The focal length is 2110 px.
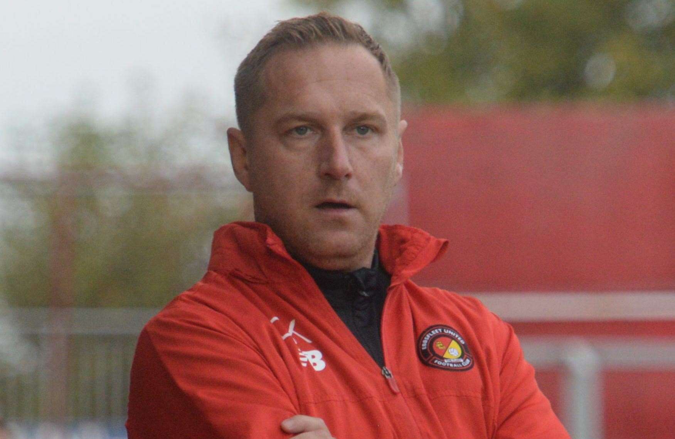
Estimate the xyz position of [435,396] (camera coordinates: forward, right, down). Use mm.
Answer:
(4699, 218, 394)

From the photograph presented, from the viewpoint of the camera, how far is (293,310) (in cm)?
477

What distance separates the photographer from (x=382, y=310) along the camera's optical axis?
16.4 feet

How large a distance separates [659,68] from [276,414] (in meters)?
31.3

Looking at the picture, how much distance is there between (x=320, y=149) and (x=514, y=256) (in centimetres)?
1253

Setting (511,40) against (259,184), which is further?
(511,40)

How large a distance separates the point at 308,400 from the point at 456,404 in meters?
0.41

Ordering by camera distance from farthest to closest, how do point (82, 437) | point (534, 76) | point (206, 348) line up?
point (534, 76) > point (82, 437) > point (206, 348)

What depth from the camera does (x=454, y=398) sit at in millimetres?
4719

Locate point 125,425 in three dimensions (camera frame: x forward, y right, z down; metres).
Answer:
(4.92, -0.49, 0.48)

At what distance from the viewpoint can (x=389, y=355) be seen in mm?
4766

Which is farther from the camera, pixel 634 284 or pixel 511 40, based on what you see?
pixel 511 40

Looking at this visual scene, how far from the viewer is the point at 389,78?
5207mm

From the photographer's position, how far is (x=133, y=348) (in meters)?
16.4

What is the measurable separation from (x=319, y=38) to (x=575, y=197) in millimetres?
12735

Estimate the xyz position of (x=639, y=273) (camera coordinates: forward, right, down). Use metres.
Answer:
(17.20, 2.46, 0.44)

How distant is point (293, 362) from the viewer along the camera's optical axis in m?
4.55

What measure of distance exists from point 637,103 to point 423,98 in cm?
475

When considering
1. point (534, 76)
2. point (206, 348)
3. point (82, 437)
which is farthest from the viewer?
point (534, 76)

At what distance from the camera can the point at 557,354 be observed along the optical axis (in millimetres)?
10375

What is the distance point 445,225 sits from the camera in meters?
17.4

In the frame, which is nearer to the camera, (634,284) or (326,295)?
(326,295)

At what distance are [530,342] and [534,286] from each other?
340 centimetres
